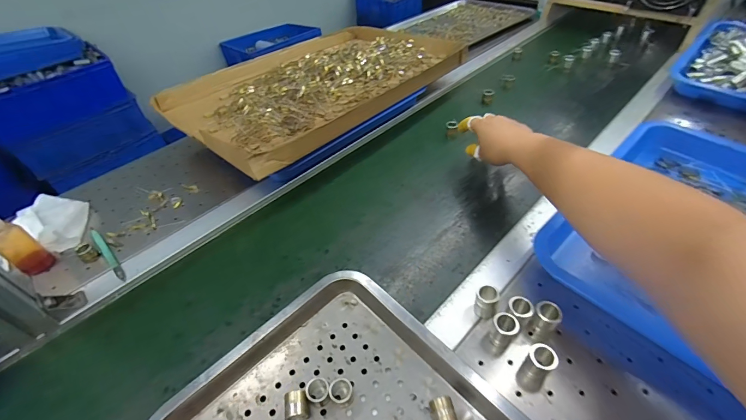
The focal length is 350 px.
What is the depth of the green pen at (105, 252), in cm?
47.6
